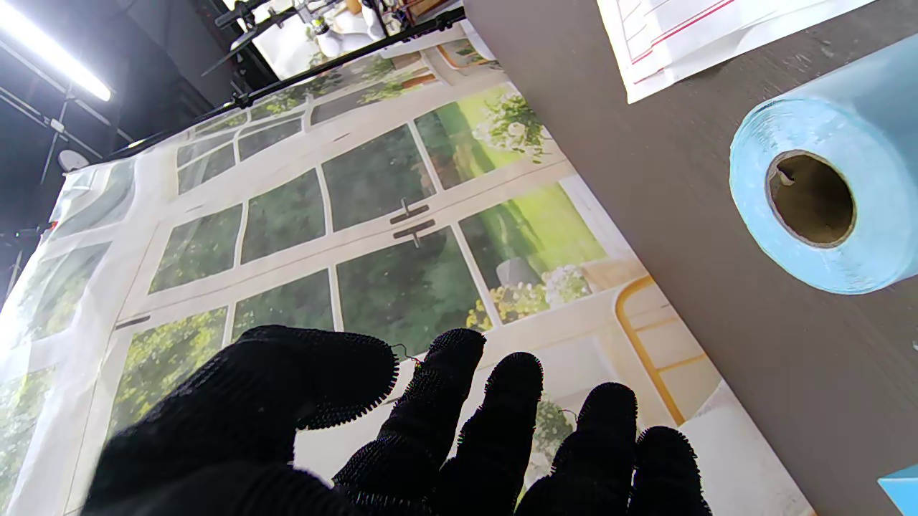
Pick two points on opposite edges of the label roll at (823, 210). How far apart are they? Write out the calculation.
True size ≈ 8.7 cm
Endpoints: (823, 76), (823, 289)
Size in the image = 289 − 76 = 213 px
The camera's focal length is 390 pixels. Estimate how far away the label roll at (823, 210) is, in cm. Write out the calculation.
Depth = focal length × true size / size in the image = 390 × 8.7 / 213 = 15.9 cm
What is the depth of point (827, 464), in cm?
31.3
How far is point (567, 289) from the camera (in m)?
0.522
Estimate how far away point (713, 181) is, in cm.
31.5
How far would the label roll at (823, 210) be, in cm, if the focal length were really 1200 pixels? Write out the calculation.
Depth = focal length × true size / size in the image = 1200 × 8.7 / 213 = 49.0 cm
